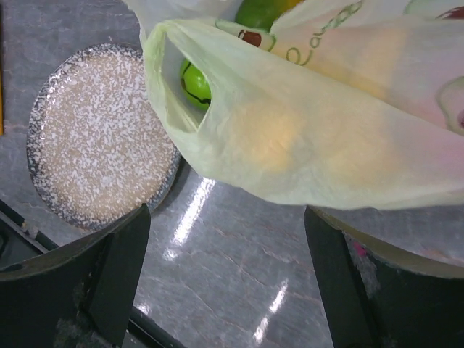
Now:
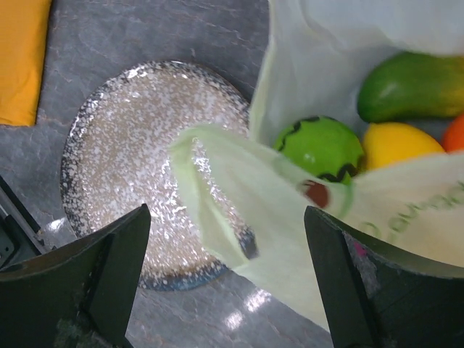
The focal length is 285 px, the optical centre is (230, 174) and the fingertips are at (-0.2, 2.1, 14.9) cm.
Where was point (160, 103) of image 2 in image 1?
[93, 82]
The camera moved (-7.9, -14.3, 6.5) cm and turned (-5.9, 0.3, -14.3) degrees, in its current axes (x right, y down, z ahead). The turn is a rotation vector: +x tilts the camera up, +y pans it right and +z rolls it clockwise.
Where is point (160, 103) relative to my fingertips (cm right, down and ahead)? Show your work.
Same point in image 1: (93, 82)
Lens distortion: small
Corrected for the turn = (93, 82) rotated by (5.9, -0.3, 14.3) degrees = (117, 15)
Shift in y = 15 − 103 = -88 px
Pixels from centre = 15 − 174 = -159 px
Depth = (focal length × move down − pixels from centre × move ahead) / shift = (285 × (-14.3) − (-159) × 6.5) / (-88) = (-4075.5 − (-1033.5)) / (-88) = -3042 / (-88) = 34.6 cm
Right of the camera ≈ -8.6 cm
Down from the camera ≈ -8.8 cm
Offset = (right, down, depth) − fingertips = (-8.6, -8.8, 34.6) − (-0.2, 2.1, 14.9) = (-8.4, -10.9, 19.7) cm
Between the fingers? no
